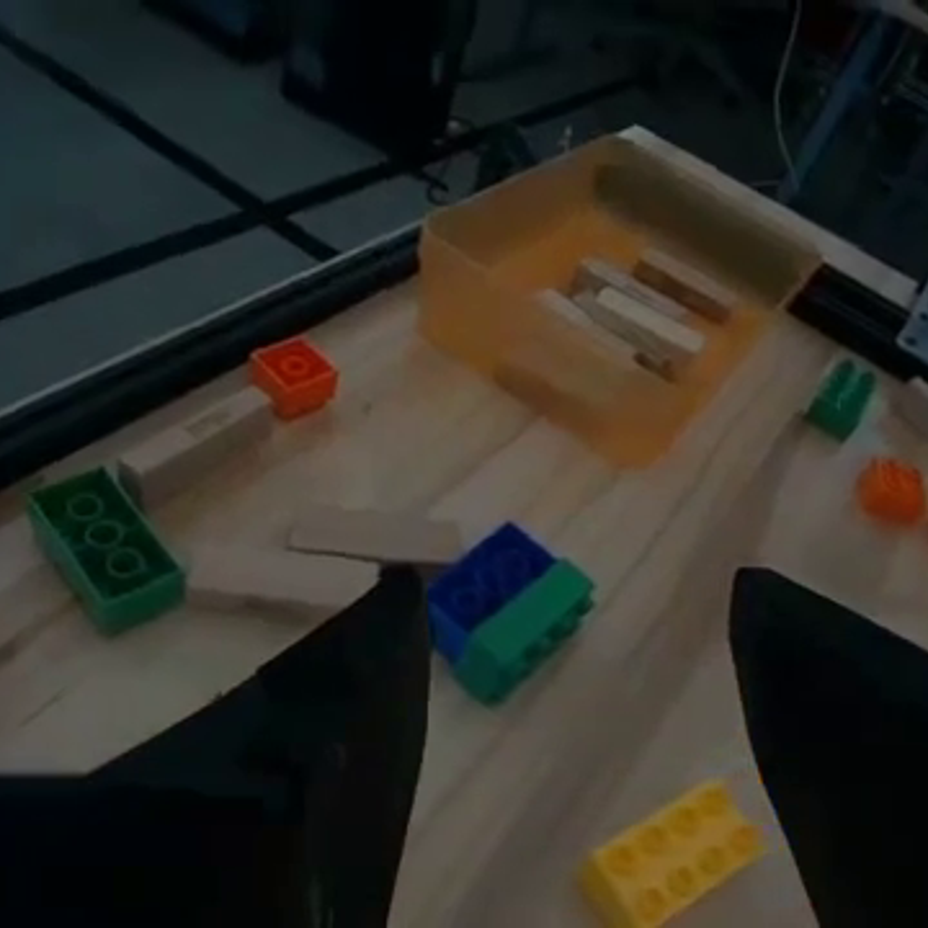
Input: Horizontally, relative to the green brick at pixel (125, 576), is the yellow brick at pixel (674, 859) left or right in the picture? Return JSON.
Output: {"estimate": "right"}
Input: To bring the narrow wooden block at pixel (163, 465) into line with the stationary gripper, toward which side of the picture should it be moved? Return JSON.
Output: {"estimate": "right"}
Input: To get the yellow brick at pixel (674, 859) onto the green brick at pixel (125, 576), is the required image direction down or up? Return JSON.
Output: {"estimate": "up"}
